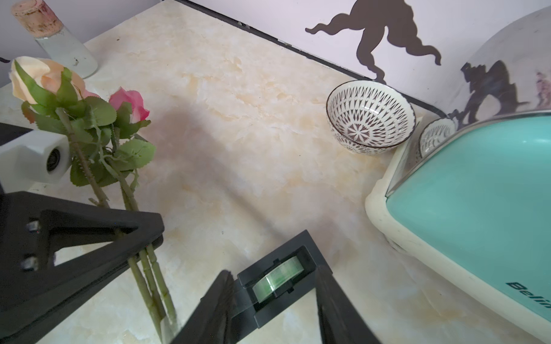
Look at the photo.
Please determine whether the point at <217, 262> is closer to the camera than the bouquets near <93, 124>.
no
Now find how far the bouquets near <93, 124> is from the tape near <280, 277>. Report lengths in millimeters. No need to be exact.
225 millimetres
Which is the more faraway one, the tape near <280, 277> or the point at <268, 251>?
the point at <268, 251>
please estimate depth for the point at <164, 164>
Report lengths in millimeters. No need to be exact.
309 millimetres
How far from the camera would you say the point at <286, 327> is in millimeters? No need to be exact.
218 millimetres
